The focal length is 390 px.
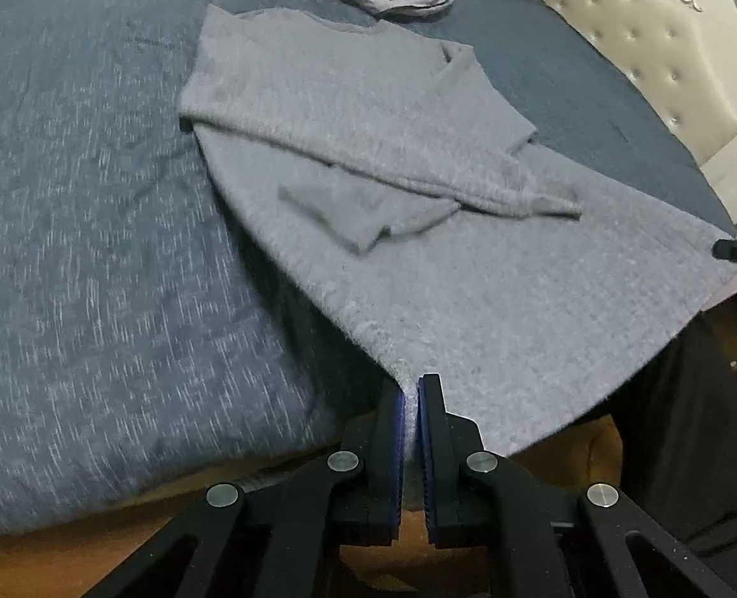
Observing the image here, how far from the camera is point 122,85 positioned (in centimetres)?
33.0

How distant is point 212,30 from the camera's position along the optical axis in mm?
397

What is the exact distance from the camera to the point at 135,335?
24.5 centimetres

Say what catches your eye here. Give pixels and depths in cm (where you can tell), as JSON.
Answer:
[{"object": "cream tufted headboard", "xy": [662, 36], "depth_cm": 69.9}, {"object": "blue bed", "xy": [58, 227]}, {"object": "grey knit sweater", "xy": [471, 279]}]

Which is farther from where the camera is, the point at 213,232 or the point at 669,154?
the point at 669,154

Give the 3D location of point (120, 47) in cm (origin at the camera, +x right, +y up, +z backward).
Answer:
(-33.2, 31.2, -35.1)

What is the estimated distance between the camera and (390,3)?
0.55 meters

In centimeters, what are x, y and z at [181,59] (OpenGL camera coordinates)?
(-23.9, 28.7, -37.5)

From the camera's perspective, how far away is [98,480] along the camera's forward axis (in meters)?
0.19

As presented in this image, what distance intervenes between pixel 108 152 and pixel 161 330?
194mm

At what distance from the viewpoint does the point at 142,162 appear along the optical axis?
30.8 centimetres

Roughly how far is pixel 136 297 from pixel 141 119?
20.3cm

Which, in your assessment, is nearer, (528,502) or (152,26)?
(528,502)

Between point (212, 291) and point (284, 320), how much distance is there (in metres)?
0.06

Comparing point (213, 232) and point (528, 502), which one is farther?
point (213, 232)

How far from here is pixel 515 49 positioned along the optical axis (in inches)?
28.35

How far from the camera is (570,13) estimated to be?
0.94m

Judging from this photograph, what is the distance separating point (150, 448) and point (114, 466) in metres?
0.03
